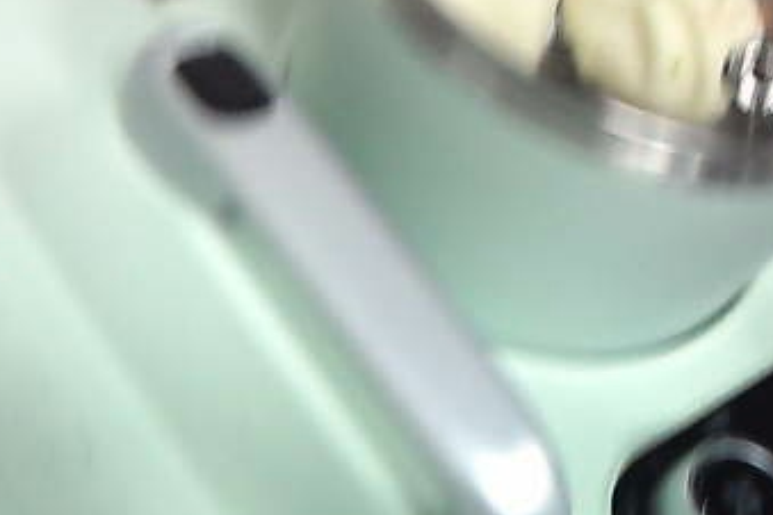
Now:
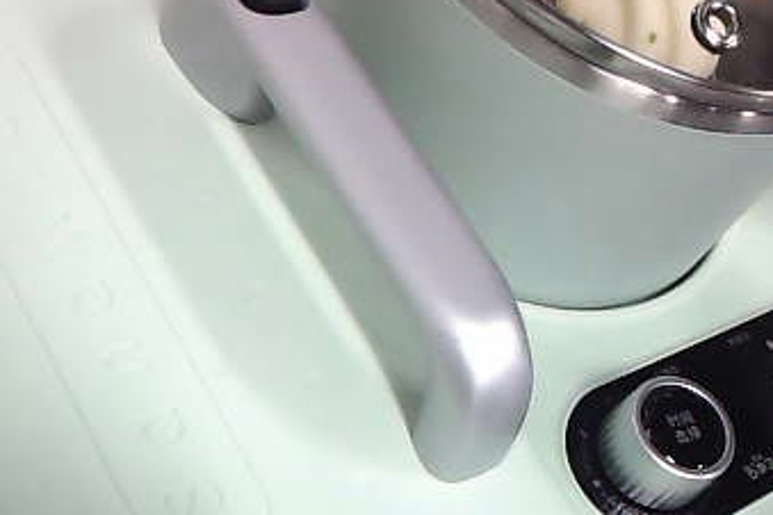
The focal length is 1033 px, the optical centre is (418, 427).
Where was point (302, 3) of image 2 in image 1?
[274, 96]
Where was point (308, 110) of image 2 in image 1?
[286, 229]
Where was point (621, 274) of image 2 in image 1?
[656, 323]
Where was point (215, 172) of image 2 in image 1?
[194, 285]
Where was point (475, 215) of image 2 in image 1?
[488, 284]
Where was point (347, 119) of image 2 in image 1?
[330, 236]
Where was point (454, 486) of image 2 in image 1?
out of view
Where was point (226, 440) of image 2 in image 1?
out of view
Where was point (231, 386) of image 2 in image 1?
out of view
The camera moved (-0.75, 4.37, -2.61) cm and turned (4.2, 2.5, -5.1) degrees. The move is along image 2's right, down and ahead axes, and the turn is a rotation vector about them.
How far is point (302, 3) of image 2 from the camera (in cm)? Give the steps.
Same point in image 1: (274, 96)
Lens distortion: small
With the camera's turn undone = (274, 96) rotated by (-4.2, -2.5, 5.1) degrees = (258, 163)
Disparity in y = 163 - 3 = 160 px
Pixels from centre = 163 - 427 = -264 px
Depth = (focal length × move down - pixels from centre × move ahead) / disparity = (1033 × 4.37 - (-264) × (-2.61)) / 160 = (4514.21 - 689.04) / 160 = 3825.17 / 160 = 23.9 cm
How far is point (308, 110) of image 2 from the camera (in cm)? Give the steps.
Same point in image 1: (286, 229)
Lens distortion: small
With the camera's turn undone = (286, 229) rotated by (-4.2, -2.5, 5.1) degrees = (256, 293)
Disparity in y = 293 - 110 = 183 px
Pixels from centre = 293 - 427 = -134 px
Depth = (focal length × move down - pixels from centre × move ahead) / disparity = (1033 × 4.37 - (-134) × (-2.61)) / 183 = (4514.21 - 349.74) / 183 = 4164.47 / 183 = 22.8 cm
